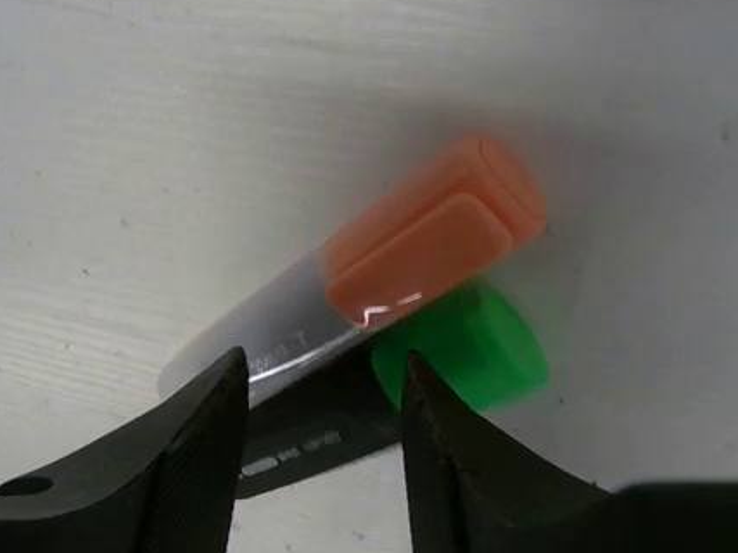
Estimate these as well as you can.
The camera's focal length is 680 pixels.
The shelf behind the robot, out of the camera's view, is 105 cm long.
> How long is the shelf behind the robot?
105 cm long
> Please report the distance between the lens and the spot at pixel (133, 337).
The distance from the camera to the spot at pixel (133, 337) is 19.2 centimeters.
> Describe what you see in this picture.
Two capped pens that look like markers or highlighters lie side by side on a pale surface. One has an orange cap and a light grey body, and the other has a green cap and a black body. The dark fingers of a gripper reach in from the bottom edge.
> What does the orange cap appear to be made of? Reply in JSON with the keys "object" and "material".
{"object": "orange cap", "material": "plastic"}
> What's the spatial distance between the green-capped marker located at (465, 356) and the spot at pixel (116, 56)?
Measured point to point, the green-capped marker located at (465, 356) and the spot at pixel (116, 56) are 9.6 centimeters apart.
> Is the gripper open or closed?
The gripper is open, with a gap between its two fingers.
